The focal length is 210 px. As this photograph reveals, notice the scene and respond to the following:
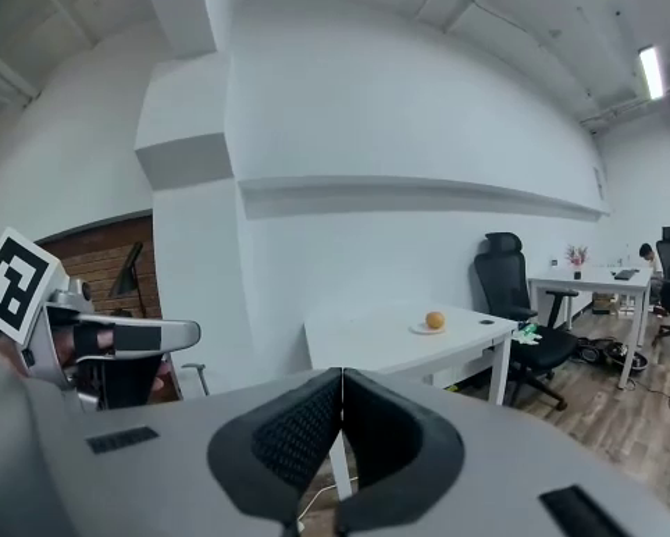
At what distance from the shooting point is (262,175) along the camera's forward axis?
88.3 cm

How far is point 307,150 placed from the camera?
917mm

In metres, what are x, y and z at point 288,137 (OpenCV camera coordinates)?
(-0.229, -0.626, 0.898)

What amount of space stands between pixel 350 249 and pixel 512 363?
136.9 cm

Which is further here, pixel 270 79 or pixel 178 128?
pixel 270 79

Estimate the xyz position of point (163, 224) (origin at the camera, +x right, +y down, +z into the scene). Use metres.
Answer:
(-0.758, -0.188, 0.779)

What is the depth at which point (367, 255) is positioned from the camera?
1143 mm

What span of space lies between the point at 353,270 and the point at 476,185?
3.245 feet

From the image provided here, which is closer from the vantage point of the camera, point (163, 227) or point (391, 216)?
point (163, 227)

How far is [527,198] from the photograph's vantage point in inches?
53.77

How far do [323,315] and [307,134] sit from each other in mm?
920

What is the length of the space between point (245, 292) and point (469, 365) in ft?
5.040

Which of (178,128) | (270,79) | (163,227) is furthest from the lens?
(270,79)

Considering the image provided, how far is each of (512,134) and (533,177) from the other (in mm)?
399

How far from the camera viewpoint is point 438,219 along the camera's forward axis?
1.228 m

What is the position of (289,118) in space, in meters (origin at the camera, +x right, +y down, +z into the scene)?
(-0.231, -0.732, 0.895)

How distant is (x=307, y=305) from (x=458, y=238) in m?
1.051

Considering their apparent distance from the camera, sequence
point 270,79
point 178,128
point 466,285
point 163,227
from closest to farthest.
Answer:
point 178,128, point 163,227, point 270,79, point 466,285

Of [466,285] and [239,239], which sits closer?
[239,239]

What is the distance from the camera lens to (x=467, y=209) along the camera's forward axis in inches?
50.22

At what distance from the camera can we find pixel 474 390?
50.93 inches

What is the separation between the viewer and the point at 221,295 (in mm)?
830

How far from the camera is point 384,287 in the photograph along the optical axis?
1.164 metres
